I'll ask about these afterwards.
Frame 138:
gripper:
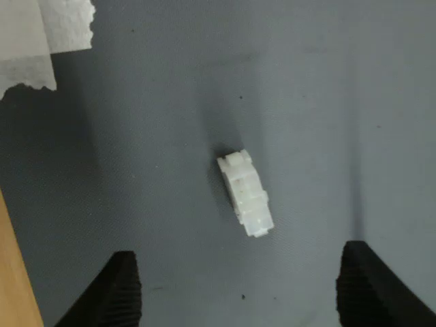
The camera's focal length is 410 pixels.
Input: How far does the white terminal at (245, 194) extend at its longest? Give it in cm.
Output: Looks like 3.0 cm.
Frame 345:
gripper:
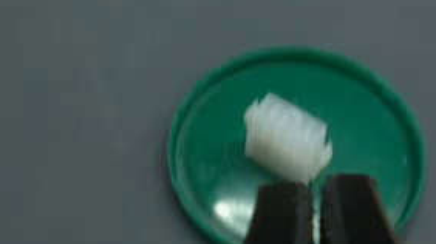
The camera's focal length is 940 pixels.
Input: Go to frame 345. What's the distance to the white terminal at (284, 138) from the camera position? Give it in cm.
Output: It's roughly 30.7 cm from the lens.
